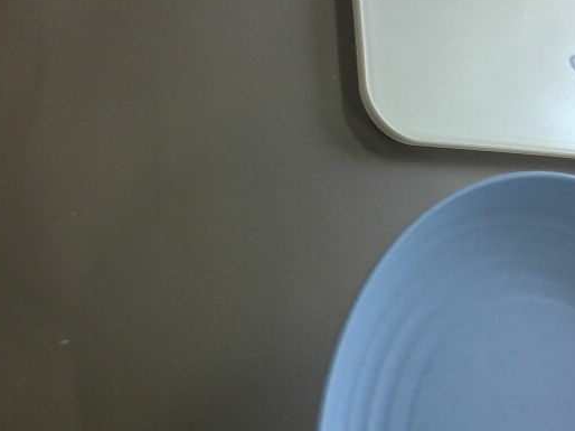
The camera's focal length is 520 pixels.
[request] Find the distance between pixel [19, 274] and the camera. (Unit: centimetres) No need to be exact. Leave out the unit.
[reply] 22
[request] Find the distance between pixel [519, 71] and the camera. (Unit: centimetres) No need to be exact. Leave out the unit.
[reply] 37
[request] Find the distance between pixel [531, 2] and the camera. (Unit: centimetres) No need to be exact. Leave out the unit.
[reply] 39
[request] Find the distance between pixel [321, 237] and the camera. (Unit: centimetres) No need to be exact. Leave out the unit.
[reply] 28
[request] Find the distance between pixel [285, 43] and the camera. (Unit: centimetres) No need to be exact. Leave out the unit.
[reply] 30
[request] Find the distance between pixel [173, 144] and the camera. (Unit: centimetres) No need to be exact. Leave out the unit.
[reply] 26
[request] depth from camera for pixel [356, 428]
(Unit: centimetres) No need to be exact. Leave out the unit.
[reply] 17
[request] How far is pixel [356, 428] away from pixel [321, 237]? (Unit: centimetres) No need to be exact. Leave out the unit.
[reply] 12
